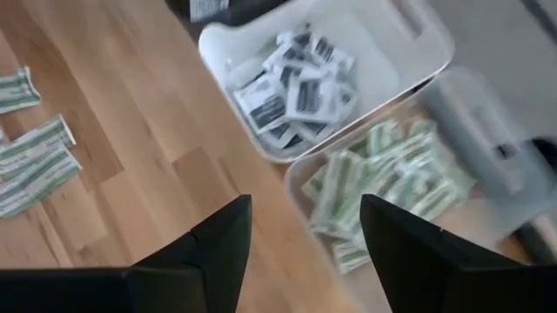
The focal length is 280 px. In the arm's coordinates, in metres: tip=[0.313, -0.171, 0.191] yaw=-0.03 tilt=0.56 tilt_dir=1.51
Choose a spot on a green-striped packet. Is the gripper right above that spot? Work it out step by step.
Green-striped packet: pixel (20, 96)
Spot straight below the gripper: (290, 209)
Offset right in the image ~ -0.292 m
Offset up in the image ~ 0.118 m
Image right, in the arm's axes = (cos(yaw), sin(yaw)) = (cos(-0.03), sin(-0.03)) = (1.000, -0.030)
Image up, in the arm's axes = (-sin(yaw), cos(yaw)) = (0.030, 1.000)
Move = offset right * image right + offset up * image up = -0.292 * (1.000, -0.030) + 0.118 * (0.030, 1.000) = (-0.288, 0.127) m
Target = tip + move = (0.313, -0.171) + (-0.288, 0.127) = (0.025, -0.044) m
Distance to move = sqrt((-0.288)**2 + 0.127**2) = 0.315 m
Lined up (within 0.02 m)? 0.315 >= 0.02, so no
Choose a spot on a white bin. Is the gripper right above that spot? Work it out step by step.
White bin: pixel (395, 36)
Spot straight below the gripper: (290, 209)
Offset right in the image ~ 0.110 m
Offset up in the image ~ 0.177 m
Image right, in the arm's axes = (cos(yaw), sin(yaw)) = (cos(-0.03), sin(-0.03)) = (1.000, -0.030)
Image up, in the arm's axes = (-sin(yaw), cos(yaw)) = (0.030, 1.000)
Move = offset right * image right + offset up * image up = 0.110 * (1.000, -0.030) + 0.177 * (0.030, 1.000) = (0.115, 0.174) m
Target = tip + move = (0.313, -0.171) + (0.115, 0.174) = (0.428, 0.003) m
Distance to move = sqrt(0.115**2 + 0.174**2) = 0.209 m
Lined up (within 0.02 m)? 0.209 >= 0.02, so no
